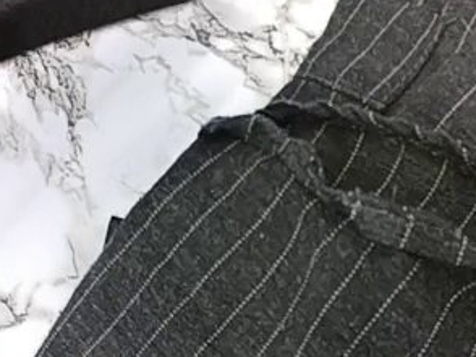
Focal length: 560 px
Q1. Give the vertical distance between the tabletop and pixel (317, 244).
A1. 2.8 centimetres

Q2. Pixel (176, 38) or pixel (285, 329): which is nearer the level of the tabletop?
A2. pixel (176, 38)

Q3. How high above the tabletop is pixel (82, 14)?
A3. 9.1 centimetres

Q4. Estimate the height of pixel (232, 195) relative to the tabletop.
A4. 2.8 centimetres

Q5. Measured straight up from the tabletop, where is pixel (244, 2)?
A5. 0.0 centimetres

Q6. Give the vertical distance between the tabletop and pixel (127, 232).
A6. 2.9 centimetres

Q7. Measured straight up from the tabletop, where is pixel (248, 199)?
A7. 2.8 centimetres

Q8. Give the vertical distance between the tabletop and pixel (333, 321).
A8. 3.0 centimetres

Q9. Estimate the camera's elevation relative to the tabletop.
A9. 15.8 centimetres

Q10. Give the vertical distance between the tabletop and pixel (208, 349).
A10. 2.8 centimetres

